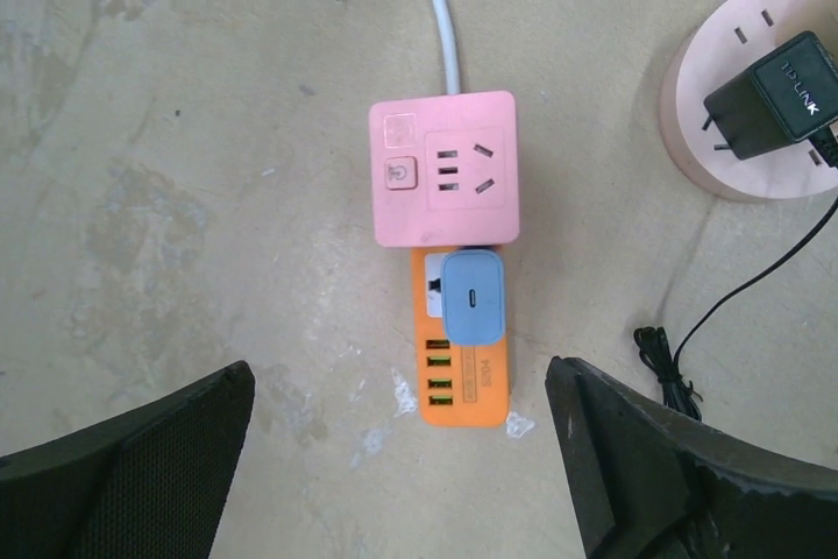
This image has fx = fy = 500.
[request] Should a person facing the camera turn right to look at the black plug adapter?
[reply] no
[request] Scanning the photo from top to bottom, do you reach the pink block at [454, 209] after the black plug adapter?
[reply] yes
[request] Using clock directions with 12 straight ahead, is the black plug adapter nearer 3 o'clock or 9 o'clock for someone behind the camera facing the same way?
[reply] 3 o'clock
